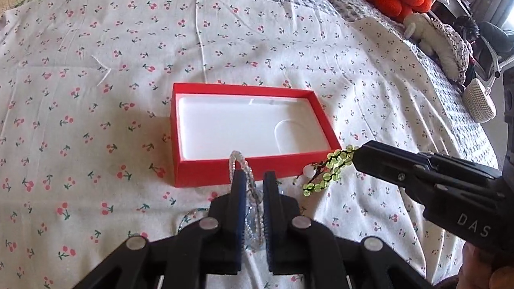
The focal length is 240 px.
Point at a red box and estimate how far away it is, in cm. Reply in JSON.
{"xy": [217, 171], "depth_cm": 21.4}
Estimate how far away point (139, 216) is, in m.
0.192
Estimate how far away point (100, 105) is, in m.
0.234
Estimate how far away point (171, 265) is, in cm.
5.7
